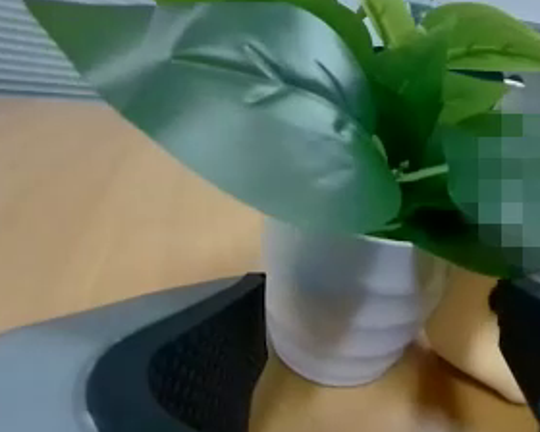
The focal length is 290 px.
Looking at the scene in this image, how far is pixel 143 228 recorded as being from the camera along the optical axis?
277mm

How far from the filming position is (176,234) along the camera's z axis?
27.9 centimetres

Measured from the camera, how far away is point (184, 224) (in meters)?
0.298

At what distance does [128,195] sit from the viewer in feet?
1.068

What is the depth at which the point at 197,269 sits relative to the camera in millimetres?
241

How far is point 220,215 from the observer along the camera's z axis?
328 mm

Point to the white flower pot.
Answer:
(340, 313)

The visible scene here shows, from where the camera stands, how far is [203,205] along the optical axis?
13.39 inches
